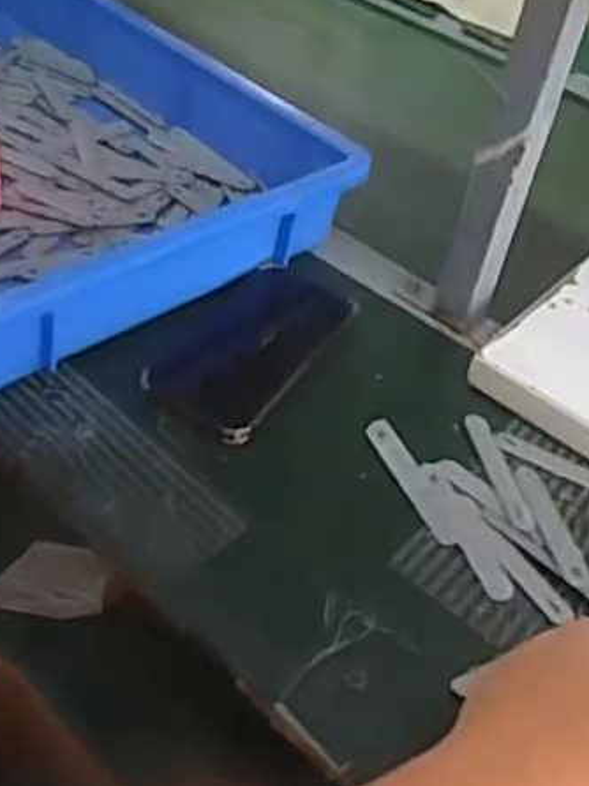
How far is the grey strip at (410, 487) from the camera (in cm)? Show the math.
Edges: (371, 421), (457, 544)
True span across the line of sight ≈ 9.3 cm
Apparent span = √((457 - 371)² + (544 - 421)²) = 150 px
Focal length ≈ 990 px
Distance from the camera = focal length × true span / apparent span = 990 × 9.3 / 150 = 61.4 cm
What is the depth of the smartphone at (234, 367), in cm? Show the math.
Edges: (305, 277), (183, 420)
True span across the line of sight ≈ 13.0 cm
Apparent span = √((305 - 183)² + (420 - 277)²) = 188 px
Distance from the camera = focal length × true span / apparent span = 990 × 13.0 / 188 = 68.5 cm
